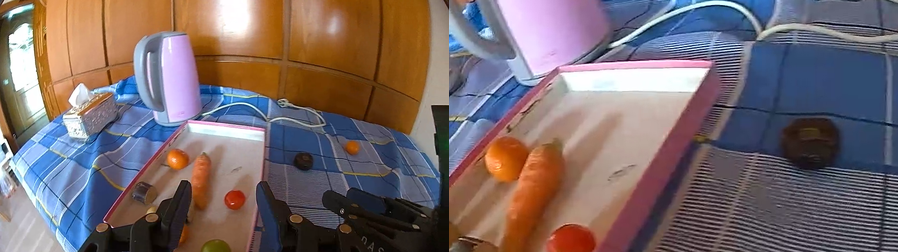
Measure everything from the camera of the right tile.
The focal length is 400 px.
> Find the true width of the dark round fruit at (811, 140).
42 mm
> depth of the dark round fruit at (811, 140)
254 mm
